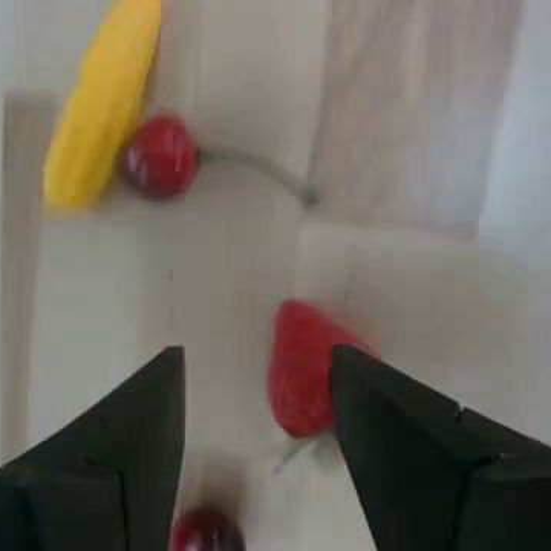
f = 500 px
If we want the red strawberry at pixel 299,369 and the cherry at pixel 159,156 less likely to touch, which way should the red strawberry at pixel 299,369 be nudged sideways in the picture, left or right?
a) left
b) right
b
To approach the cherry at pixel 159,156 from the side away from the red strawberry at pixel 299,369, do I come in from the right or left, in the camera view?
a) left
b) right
a
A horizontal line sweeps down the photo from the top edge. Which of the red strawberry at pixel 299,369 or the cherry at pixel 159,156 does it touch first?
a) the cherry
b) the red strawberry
a
